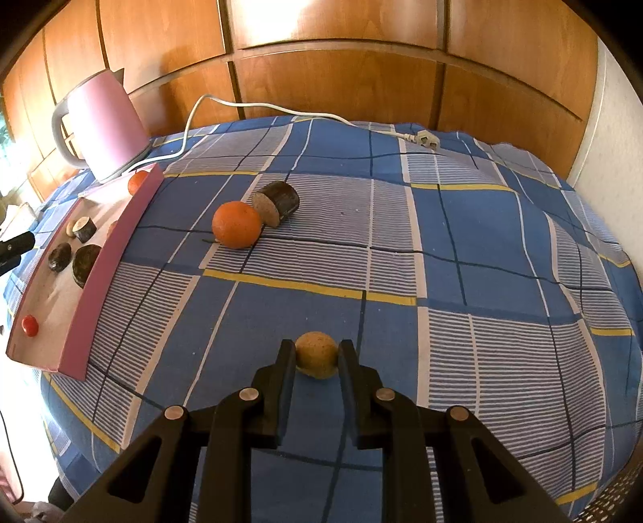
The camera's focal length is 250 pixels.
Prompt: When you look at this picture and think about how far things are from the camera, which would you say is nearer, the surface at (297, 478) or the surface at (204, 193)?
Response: The surface at (297, 478).

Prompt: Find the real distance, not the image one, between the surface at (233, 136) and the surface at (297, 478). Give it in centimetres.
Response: Approx. 45.6 cm.

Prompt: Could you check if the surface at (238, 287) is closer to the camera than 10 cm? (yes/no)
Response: No.

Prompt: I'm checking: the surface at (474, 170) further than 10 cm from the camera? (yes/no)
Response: Yes.

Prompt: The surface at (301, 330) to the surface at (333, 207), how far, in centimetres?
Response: Approx. 12.6 cm.

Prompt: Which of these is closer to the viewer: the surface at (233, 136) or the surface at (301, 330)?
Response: The surface at (301, 330).

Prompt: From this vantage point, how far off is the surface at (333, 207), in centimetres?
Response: Approx. 22.5 cm.

